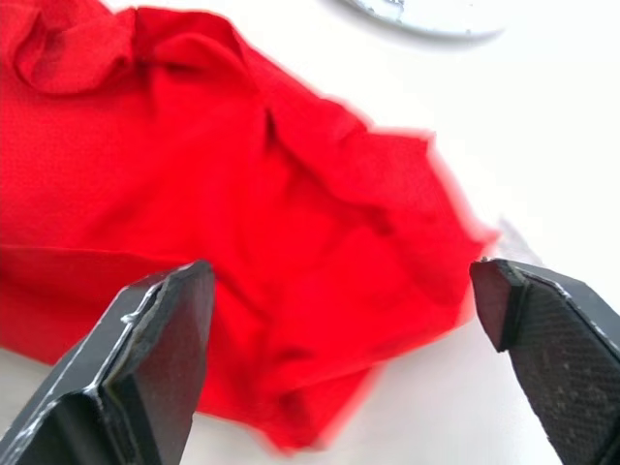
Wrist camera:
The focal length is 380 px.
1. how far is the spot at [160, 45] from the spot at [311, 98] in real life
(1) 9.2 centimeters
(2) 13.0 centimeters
1
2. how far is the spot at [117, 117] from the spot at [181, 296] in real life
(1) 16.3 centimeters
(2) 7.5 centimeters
1
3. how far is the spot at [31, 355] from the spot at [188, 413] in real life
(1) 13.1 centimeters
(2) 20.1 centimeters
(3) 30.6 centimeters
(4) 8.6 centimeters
4
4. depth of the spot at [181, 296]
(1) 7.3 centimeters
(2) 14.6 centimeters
1
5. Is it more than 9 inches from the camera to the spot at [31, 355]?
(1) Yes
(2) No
2
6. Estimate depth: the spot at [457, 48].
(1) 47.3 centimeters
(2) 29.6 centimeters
2
